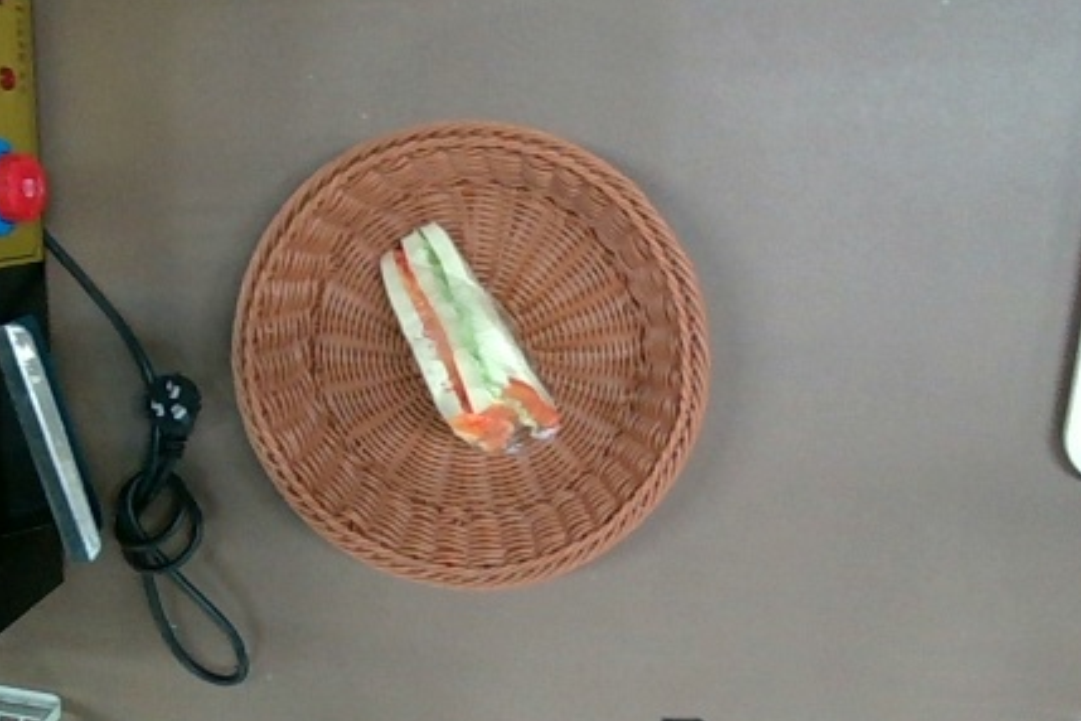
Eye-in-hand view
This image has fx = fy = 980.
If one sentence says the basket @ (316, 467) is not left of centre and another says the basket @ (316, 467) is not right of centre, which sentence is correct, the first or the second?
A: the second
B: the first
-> A
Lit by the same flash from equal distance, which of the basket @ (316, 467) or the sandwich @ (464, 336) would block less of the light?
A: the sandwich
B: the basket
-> A
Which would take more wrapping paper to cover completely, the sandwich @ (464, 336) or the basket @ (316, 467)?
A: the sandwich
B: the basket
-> B
